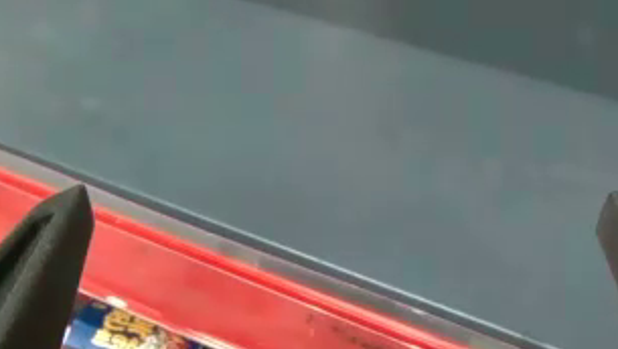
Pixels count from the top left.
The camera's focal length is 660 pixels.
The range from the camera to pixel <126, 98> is 31.2 centimeters.
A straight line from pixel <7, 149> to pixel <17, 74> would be 5.1 centimeters long.
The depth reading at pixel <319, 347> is 25.9 centimeters.
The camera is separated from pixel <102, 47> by 33.6 centimeters.
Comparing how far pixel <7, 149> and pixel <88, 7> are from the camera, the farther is pixel <88, 7>.
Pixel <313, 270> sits 25.3 centimeters from the camera.
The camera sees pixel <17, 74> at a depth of 32.1 centimeters.
